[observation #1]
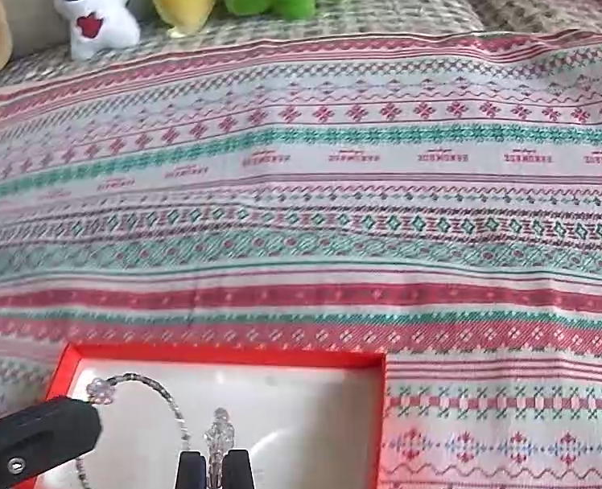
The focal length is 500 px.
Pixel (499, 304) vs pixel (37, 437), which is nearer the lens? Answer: Should be pixel (37, 437).
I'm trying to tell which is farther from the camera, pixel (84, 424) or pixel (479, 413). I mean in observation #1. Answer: The farther one is pixel (479, 413).
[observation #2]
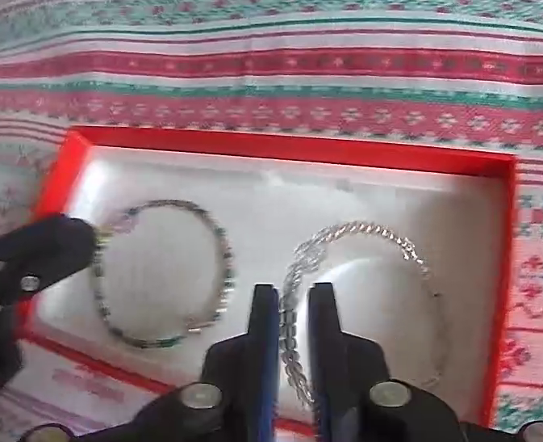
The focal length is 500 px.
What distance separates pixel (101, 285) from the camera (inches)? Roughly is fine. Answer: It's 8 inches away.
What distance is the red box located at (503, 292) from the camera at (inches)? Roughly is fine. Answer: I'd say 5 inches.
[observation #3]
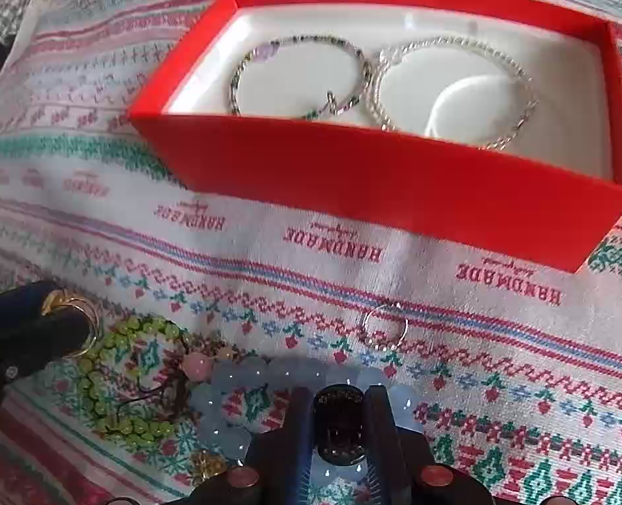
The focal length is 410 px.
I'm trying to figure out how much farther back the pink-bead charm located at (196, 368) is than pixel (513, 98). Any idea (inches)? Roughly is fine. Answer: The pink-bead charm located at (196, 368) is 1 inch farther back.
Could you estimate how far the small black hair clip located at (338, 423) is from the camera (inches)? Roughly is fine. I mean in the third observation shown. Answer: I'd estimate 4 inches.
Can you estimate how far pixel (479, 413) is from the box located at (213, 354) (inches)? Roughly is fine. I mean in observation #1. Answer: They're about 6 inches apart.
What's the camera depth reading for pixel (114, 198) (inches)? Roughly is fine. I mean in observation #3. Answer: 8 inches or so.
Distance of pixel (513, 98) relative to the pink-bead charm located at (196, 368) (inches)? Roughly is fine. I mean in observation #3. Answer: It's about 6 inches.
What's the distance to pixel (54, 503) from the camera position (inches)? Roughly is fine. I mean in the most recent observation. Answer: That's 5 inches.
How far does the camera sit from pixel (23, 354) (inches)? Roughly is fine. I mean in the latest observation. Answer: That's 5 inches.
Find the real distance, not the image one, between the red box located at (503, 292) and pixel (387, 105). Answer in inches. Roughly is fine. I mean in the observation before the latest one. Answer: It's about 4 inches.
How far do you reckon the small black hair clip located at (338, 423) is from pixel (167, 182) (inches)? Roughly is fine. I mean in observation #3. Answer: Approximately 6 inches.
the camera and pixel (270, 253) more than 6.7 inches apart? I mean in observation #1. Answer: yes
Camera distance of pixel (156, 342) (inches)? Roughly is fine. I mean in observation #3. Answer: Pixel (156, 342) sits about 6 inches away.
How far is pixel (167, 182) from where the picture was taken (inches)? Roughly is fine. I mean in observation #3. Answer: Pixel (167, 182) sits about 8 inches away.
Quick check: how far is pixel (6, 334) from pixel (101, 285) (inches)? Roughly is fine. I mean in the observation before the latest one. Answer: Roughly 3 inches in a straight line.
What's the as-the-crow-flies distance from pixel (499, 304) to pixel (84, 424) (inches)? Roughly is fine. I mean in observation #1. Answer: 9 inches
